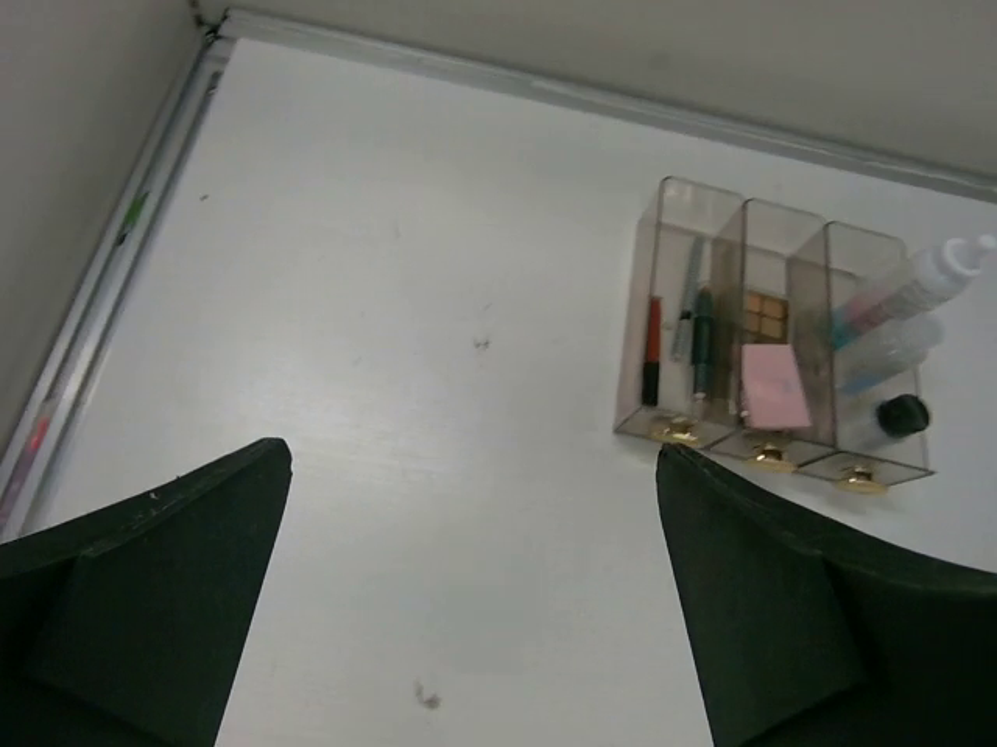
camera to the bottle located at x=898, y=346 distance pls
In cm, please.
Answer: 45.2 cm from the camera.
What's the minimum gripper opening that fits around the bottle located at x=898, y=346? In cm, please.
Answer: roughly 3.8 cm
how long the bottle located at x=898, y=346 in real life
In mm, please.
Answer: That's around 85 mm.
